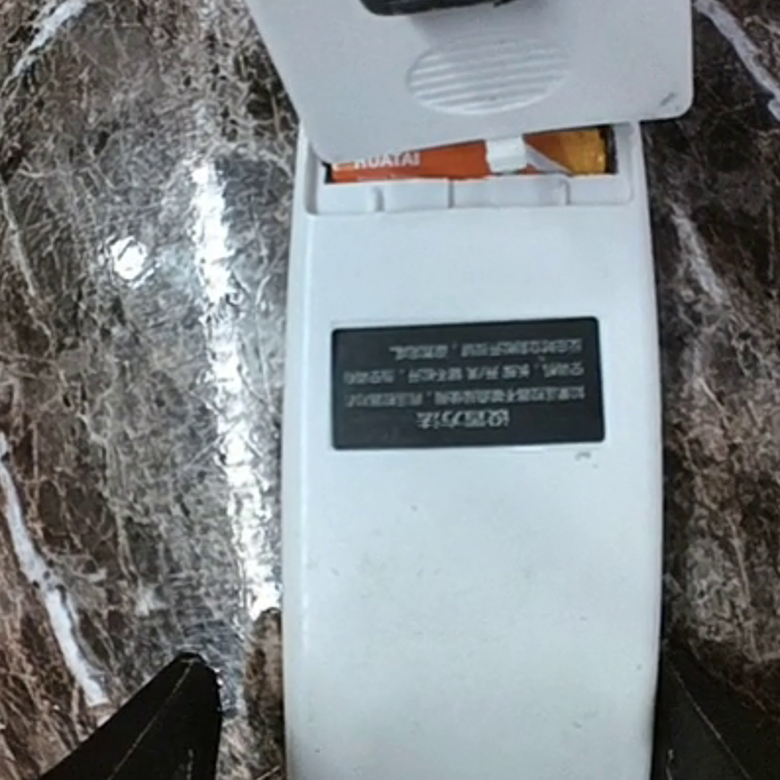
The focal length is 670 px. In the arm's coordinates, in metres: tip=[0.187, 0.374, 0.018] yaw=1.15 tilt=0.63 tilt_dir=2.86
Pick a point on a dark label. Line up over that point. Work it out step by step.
Dark label: pixel (484, 382)
Going straight down, the gripper lands at: (431, 695)
Gap right in the picture ≈ 0.009 m
Gap up in the picture ≈ 0.047 m
Picture right, in the arm's axes = (cos(yaw), sin(yaw)) = (cos(1.15), sin(1.15)) = (0.408, 0.913)
Picture up, in the arm's axes = (-sin(yaw), cos(yaw)) = (-0.913, 0.408)
Move = gap right · picture right + gap up · picture up = 0.009 · (0.408, 0.913) + 0.047 · (-0.913, 0.408) = (-0.039, 0.027) m
Goal = tip + move = (0.187, 0.374) + (-0.039, 0.027) = (0.148, 0.401) m
Length of the move = √((-0.039)² + 0.027²) = 0.047 m
Lined up already (within 0.02 m)? 0.047 ≥ 0.02, so no
